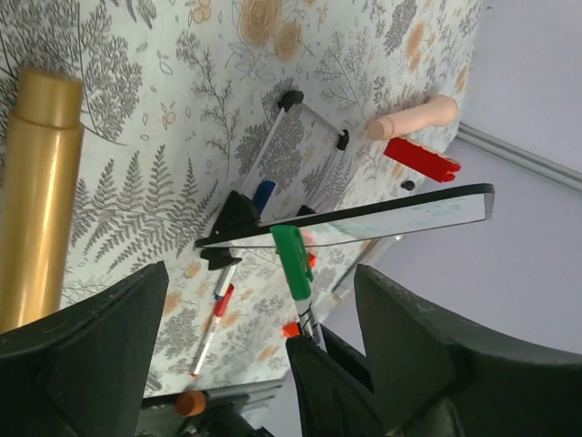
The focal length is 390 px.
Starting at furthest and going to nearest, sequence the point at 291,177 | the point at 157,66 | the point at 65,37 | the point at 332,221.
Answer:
the point at 291,177 → the point at 332,221 → the point at 157,66 → the point at 65,37

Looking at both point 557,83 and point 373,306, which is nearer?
point 373,306

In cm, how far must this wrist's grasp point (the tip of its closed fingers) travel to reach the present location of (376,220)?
12.9

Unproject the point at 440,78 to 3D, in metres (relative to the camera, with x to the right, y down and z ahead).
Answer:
(0.237, -0.222, 0.640)

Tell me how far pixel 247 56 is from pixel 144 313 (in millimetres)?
213

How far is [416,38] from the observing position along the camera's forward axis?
48.3 centimetres

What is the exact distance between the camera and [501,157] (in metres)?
0.931

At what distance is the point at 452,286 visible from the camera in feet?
2.894

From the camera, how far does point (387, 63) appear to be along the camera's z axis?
45.9 centimetres

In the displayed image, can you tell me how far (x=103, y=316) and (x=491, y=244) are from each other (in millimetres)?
932

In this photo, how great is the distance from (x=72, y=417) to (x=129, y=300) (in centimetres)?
3.4

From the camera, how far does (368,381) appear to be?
21.1cm

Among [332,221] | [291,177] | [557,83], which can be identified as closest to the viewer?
[332,221]

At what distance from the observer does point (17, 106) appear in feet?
0.517

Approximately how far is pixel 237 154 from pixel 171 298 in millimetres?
147

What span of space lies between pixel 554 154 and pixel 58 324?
0.988 m

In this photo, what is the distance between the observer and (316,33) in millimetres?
322

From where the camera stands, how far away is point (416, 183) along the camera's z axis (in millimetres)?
880

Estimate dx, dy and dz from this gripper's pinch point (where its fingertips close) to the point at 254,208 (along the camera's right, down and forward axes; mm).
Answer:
(-20, -29, 196)

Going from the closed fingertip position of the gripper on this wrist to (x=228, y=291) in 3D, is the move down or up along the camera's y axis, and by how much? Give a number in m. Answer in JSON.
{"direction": "down", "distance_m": 0.060}

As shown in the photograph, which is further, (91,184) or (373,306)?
(91,184)

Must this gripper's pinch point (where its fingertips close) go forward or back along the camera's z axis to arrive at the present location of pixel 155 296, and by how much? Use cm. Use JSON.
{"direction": "back", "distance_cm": 2.0}

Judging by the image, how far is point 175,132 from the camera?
258 millimetres

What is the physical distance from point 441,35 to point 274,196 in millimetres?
343

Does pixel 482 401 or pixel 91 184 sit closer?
pixel 482 401

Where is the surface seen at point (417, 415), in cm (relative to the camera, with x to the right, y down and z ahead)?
(2.8, 4.4, 8.7)

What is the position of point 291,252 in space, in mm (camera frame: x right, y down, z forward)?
(0, 18, 206)
